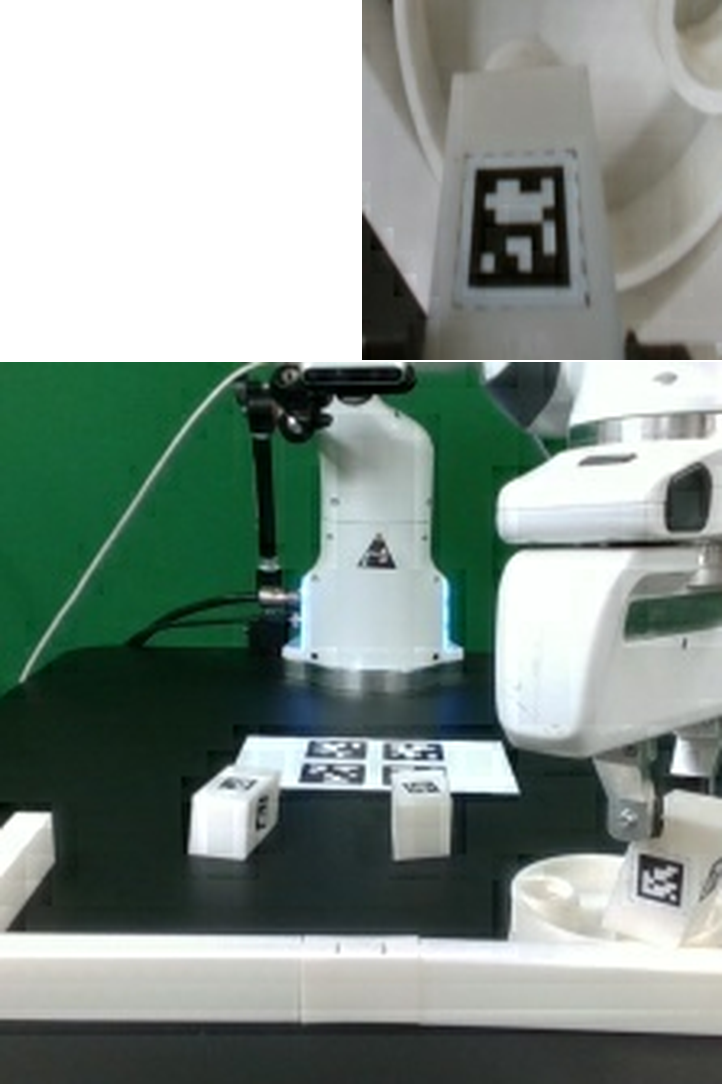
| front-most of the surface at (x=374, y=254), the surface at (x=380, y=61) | surface at (x=380, y=61) |
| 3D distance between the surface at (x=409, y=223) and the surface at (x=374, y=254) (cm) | 4 |
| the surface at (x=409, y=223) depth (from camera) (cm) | 13 |
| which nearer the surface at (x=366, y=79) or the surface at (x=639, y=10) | surface at (x=366, y=79) |
